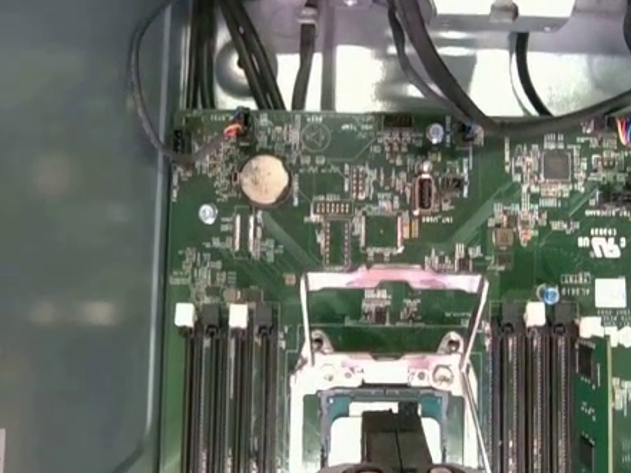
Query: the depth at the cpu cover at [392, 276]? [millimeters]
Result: around 234 millimeters
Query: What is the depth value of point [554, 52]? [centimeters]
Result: around 24.6 centimeters
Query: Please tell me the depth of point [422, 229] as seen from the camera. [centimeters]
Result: around 23.5 centimeters
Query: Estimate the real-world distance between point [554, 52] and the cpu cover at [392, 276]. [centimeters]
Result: around 12.7 centimeters
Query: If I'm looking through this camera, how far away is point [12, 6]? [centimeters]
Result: around 13.5 centimeters
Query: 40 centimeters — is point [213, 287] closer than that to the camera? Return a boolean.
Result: true
